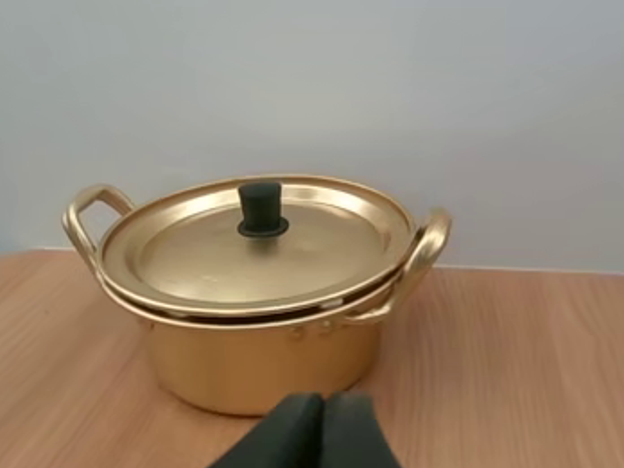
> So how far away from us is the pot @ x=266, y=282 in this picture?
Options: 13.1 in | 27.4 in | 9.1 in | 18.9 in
13.1 in
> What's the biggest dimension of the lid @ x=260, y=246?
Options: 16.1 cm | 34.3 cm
16.1 cm
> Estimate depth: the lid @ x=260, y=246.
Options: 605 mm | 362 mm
362 mm
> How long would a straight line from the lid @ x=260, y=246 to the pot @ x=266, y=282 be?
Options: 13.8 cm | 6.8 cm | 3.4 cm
3.4 cm
